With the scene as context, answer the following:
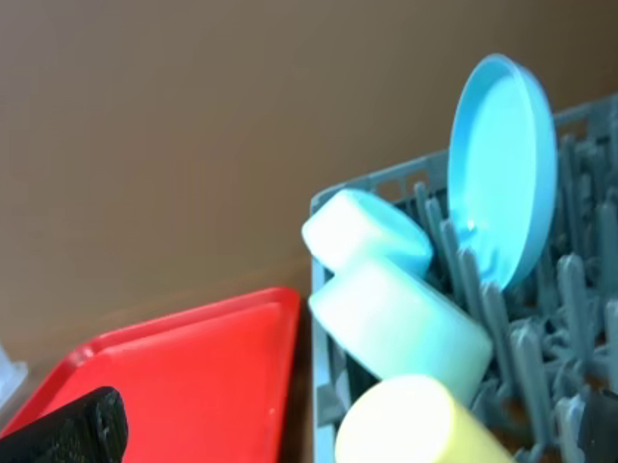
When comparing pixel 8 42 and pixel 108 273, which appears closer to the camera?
pixel 8 42

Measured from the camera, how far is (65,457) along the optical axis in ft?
0.258

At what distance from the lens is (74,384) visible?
1.804ft

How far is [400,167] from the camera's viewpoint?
0.529 m

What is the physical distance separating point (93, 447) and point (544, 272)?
13.33 inches

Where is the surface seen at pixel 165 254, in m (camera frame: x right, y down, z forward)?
(-0.191, 0.031, 0.668)

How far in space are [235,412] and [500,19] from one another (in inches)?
19.34

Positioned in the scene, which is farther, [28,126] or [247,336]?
[28,126]

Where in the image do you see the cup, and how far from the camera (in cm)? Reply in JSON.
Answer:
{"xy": [425, 444], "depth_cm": 18.1}

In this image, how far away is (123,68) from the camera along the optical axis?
573 mm

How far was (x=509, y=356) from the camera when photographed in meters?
0.303

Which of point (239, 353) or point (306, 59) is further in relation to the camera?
point (306, 59)

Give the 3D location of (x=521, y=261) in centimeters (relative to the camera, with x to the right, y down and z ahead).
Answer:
(14.1, 2.0, 30.6)

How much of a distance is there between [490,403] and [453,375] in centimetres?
8.2

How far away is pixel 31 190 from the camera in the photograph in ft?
2.109

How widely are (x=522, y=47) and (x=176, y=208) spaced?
46.8 cm

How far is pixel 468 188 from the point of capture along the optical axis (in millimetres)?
451

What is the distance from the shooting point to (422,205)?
1.507 ft
